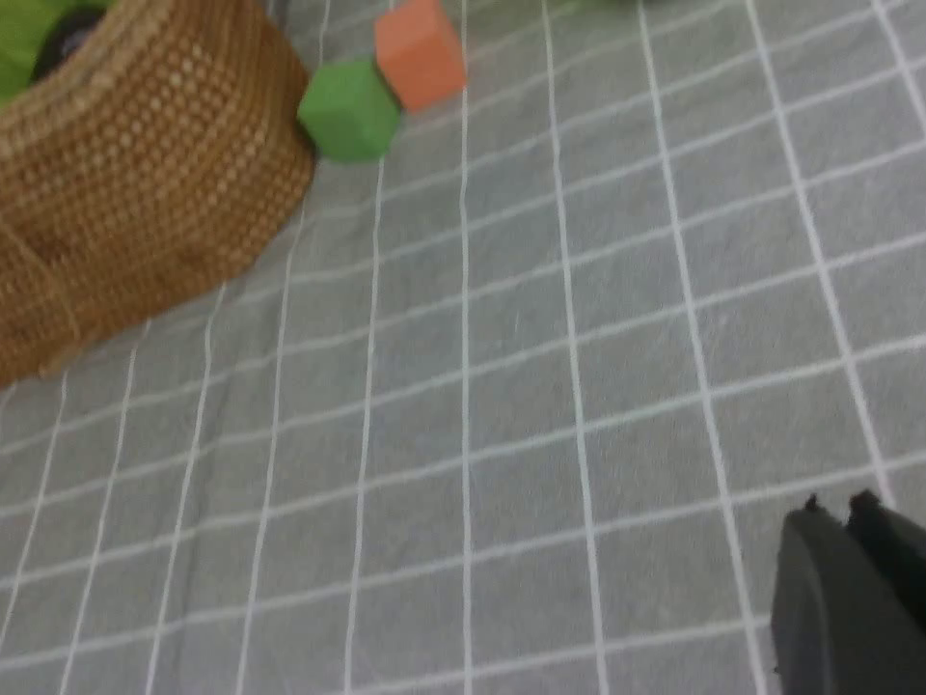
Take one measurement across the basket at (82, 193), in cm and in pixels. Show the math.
Actual size ≈ 13.0 cm
Opposite edges: (14, 99), (164, 310)
Size in pixels = √((164 − 14)² + (310 − 99)²) = 259 px
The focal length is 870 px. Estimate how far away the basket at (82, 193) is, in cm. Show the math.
Distance from the camera = focal length × actual size ÷ size in pixels = 870 × 13.0 ÷ 259 = 43.7 cm
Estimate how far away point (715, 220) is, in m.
0.353
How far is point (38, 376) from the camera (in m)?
0.505
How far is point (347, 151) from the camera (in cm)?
47.2
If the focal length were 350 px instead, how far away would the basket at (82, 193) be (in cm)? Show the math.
Distance from the camera = focal length × actual size ÷ size in pixels = 350 × 13.0 ÷ 259 = 17.6 cm
